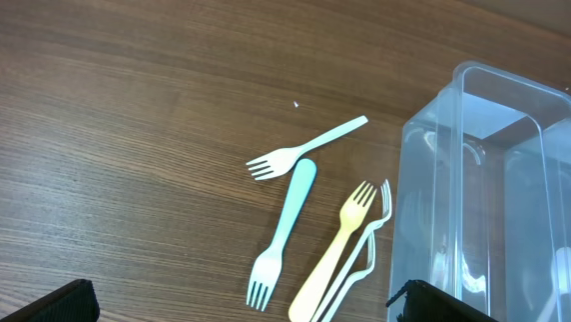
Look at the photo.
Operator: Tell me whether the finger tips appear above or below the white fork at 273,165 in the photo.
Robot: Below.
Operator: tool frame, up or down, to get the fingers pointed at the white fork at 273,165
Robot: Down.
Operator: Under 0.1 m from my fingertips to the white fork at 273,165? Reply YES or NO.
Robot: NO.
